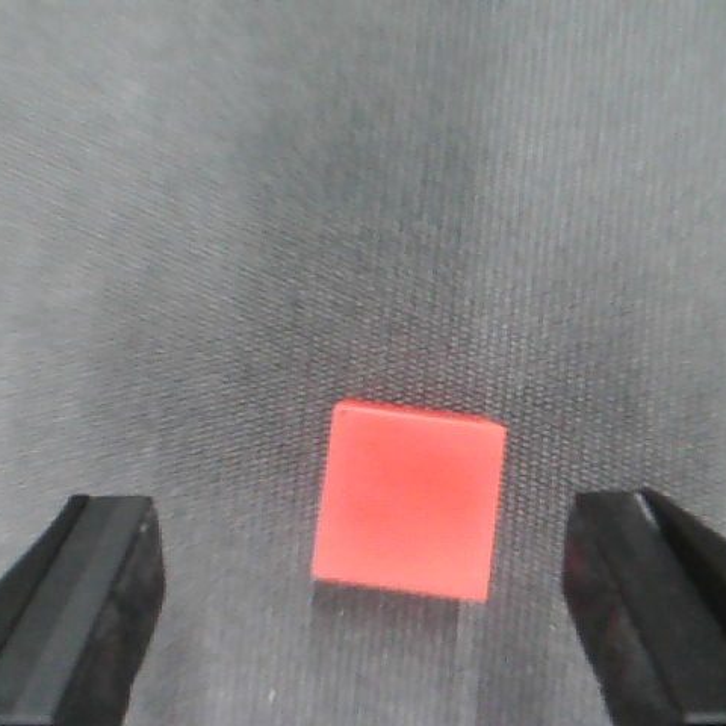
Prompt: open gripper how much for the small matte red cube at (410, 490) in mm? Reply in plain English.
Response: The breadth of the small matte red cube at (410, 490) is about 32 mm.

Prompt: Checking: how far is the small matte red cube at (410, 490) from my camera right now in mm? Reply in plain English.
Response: The camera depth at the small matte red cube at (410, 490) is 139 mm.

